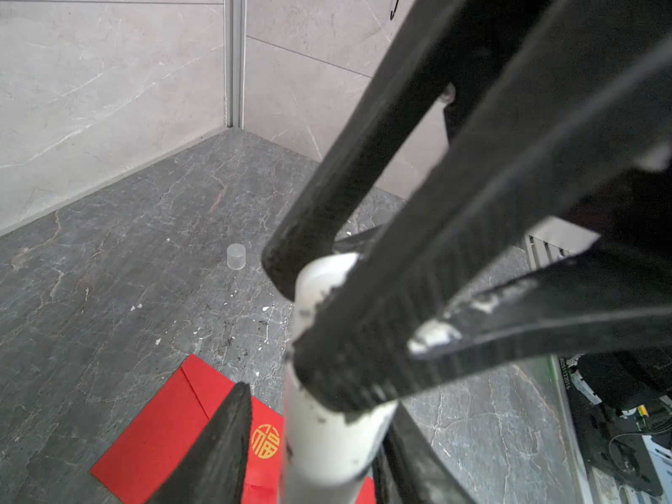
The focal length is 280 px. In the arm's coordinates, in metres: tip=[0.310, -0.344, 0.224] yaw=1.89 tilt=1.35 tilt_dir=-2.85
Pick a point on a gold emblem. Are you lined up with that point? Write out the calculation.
Gold emblem: at (263, 436)
Where the gripper would land if it went straight down: below the image
Error right in the image ≈ -0.012 m
Error up in the image ≈ 0.052 m
Image right, in the arm's axes = (cos(yaw), sin(yaw)) = (cos(1.89), sin(1.89)) = (-0.314, 0.949)
Image up, in the arm's axes = (-sin(yaw), cos(yaw)) = (-0.949, -0.314)
Move = error right × image right + error up × image up = -0.012 × (-0.314, 0.949) + 0.052 × (-0.949, -0.314) = (-0.046, -0.028) m
Target = tip + move = (0.310, -0.344) + (-0.046, -0.028) = (0.264, -0.372) m
Distance to move = √((-0.046)² + (-0.028)²) = 0.054 m
Lined up (within 0.02 m)? 0.054 ≥ 0.02, so no
